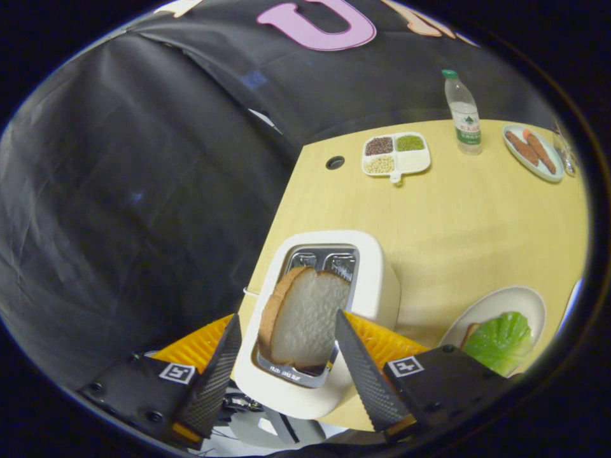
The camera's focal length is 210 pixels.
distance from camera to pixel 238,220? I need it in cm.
72.7 cm
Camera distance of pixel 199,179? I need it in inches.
23.6 in
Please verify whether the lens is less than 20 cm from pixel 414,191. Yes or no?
no
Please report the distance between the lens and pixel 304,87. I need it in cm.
54.5 cm
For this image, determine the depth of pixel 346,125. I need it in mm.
658 mm
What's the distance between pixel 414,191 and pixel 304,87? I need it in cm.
53.2 cm
